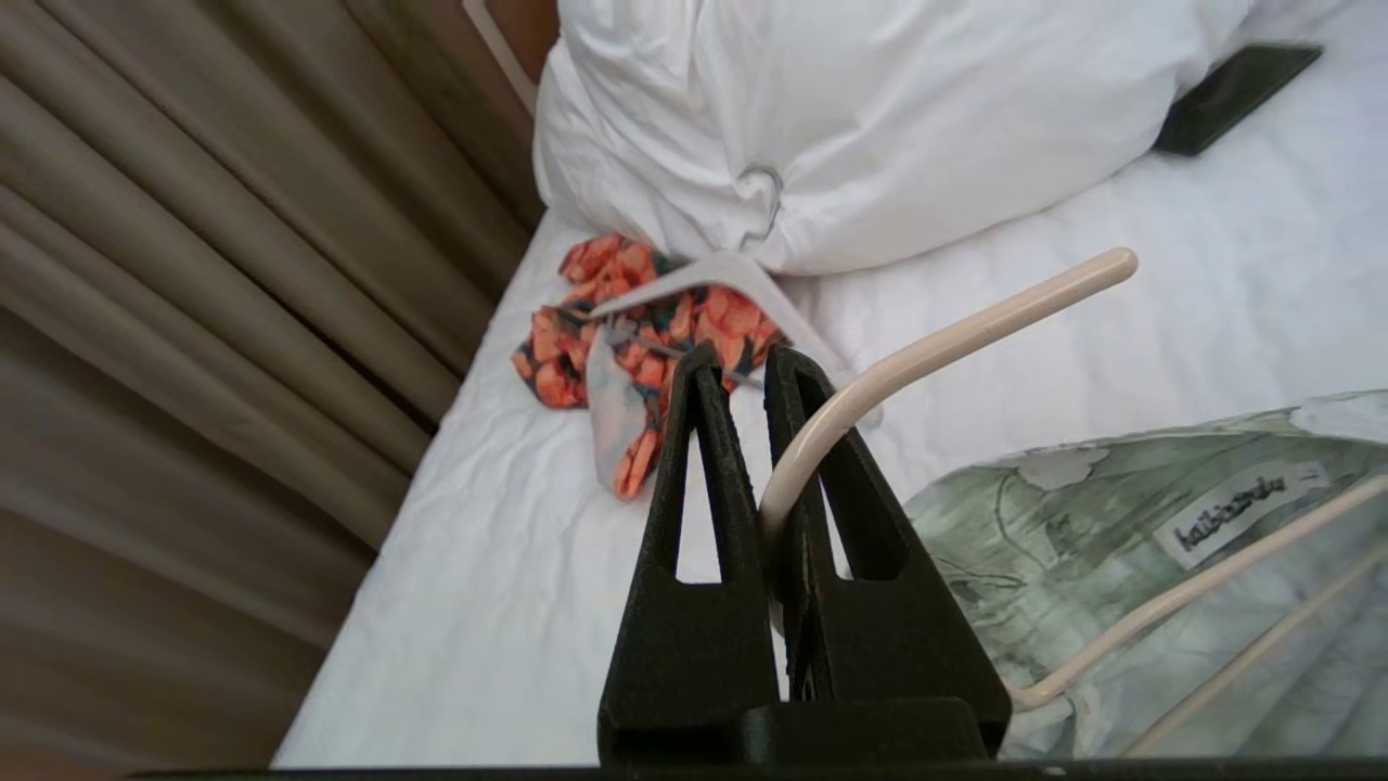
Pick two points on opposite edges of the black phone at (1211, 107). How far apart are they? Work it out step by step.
Physical size ≈ 15.6 cm
Endpoints: (1159, 150), (1291, 44)
Size in pixels = √((1291 - 1159)² + (150 - 44)²) = 169 px
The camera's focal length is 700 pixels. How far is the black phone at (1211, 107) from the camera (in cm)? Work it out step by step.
Depth = focal length × physical size / size in pixels = 700 × 15.6 / 169 = 64.6 cm
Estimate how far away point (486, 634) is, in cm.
73.9
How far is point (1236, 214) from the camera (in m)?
0.62
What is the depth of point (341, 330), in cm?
146.6
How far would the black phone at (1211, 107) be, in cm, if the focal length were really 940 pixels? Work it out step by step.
Depth = focal length × physical size / size in pixels = 940 × 15.6 / 169 = 86.8 cm
